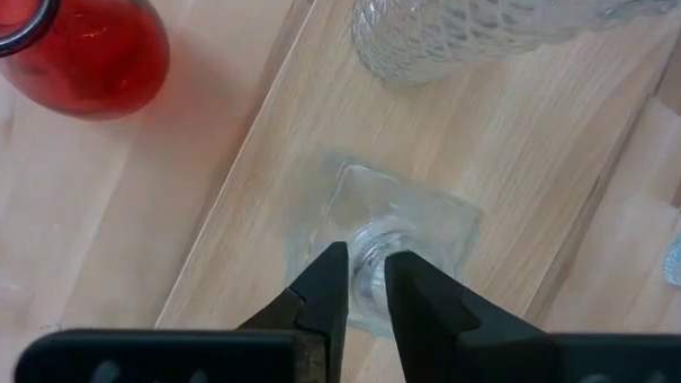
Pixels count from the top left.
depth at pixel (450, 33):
4.4 inches
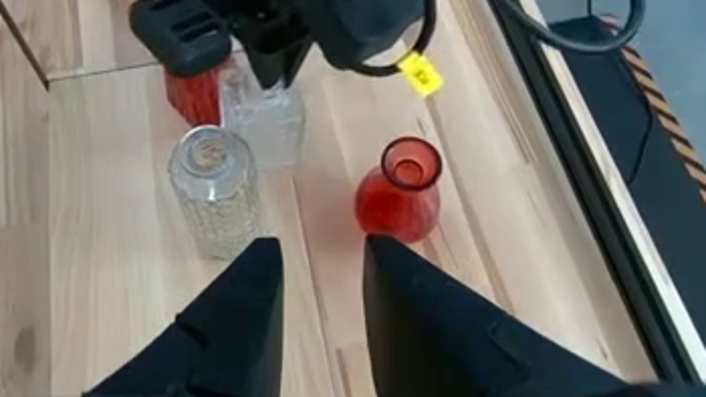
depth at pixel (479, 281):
21.9 inches
